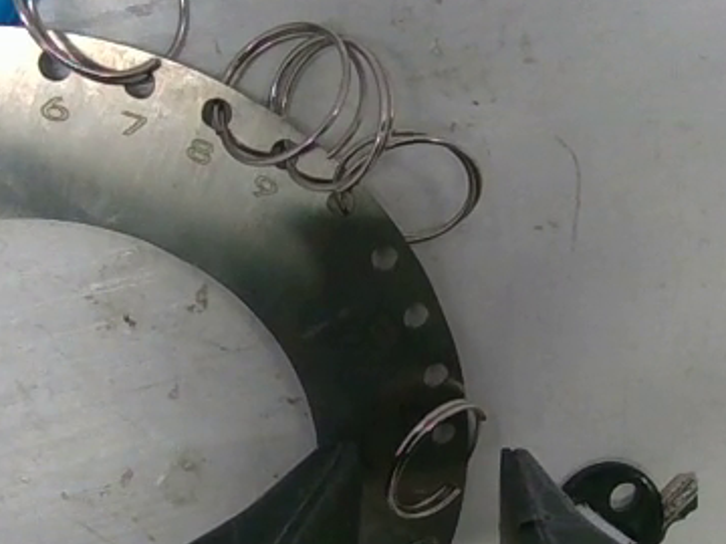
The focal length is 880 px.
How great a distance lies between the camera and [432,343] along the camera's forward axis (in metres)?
0.150

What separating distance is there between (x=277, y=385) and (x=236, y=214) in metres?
0.030

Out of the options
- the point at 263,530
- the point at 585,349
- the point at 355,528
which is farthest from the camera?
the point at 585,349

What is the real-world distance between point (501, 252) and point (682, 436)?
0.173 ft

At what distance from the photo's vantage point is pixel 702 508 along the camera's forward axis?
16.5cm

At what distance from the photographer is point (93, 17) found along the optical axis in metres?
0.136

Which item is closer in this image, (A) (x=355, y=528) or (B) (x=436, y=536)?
(A) (x=355, y=528)

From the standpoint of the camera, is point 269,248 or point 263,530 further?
point 269,248

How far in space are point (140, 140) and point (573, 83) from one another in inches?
2.72

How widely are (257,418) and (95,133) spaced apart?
5.2cm

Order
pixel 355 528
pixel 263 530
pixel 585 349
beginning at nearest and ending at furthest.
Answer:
pixel 263 530, pixel 355 528, pixel 585 349

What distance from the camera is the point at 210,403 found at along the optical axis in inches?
5.92

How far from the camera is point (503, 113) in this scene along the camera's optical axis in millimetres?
144

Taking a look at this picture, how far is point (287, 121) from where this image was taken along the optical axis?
0.464 ft

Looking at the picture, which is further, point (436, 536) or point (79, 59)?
point (436, 536)

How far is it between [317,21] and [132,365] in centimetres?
6.3

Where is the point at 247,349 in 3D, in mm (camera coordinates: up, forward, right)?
(-13, 149, -19)

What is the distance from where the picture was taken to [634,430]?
0.160 meters

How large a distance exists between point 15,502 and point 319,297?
0.205ft

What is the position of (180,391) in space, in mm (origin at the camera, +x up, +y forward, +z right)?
(-20, 150, -30)

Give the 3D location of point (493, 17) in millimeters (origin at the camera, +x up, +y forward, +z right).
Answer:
(40, 140, 21)

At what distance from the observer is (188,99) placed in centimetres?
13.8

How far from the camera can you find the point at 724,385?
0.524 feet
